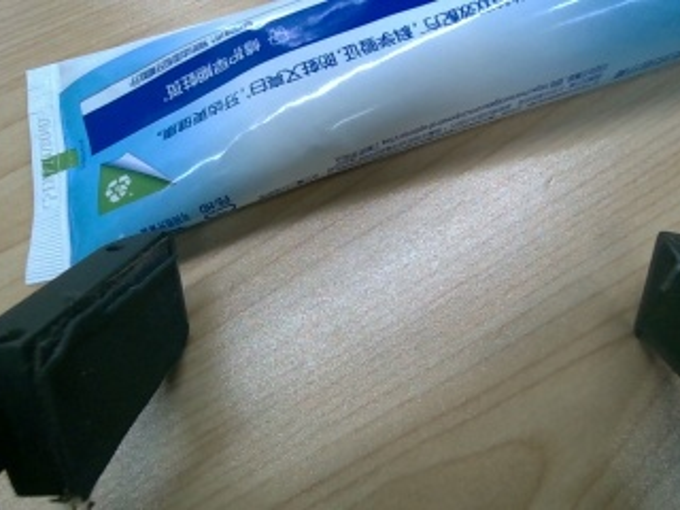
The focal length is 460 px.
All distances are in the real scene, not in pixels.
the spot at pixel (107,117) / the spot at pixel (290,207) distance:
4.5 centimeters
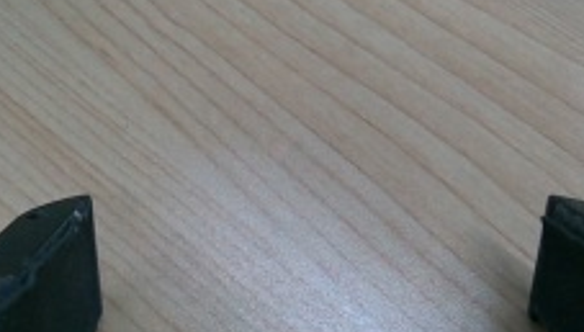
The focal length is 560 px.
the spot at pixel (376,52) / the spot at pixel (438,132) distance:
2.6 centimeters
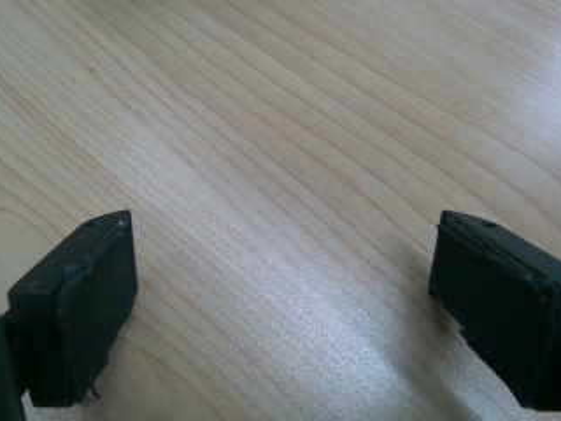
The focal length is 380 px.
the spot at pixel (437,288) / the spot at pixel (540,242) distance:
3.9 centimeters
